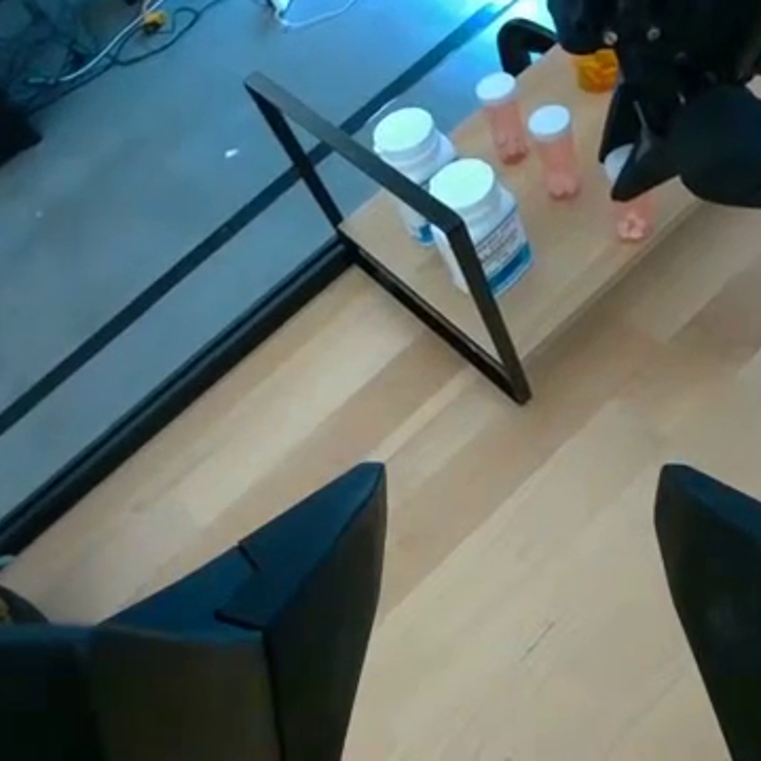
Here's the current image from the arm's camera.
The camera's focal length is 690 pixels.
Question: Of the two sideways gaps around the pink medicine bottle at pixel column 497, row 87, is the gap to the left border the smaller one?
Answer: No

Question: In a left-to-right mirrored copy of this picture, which half holds the pink medicine bottle at pixel column 497, row 87: left or right?
Answer: Left

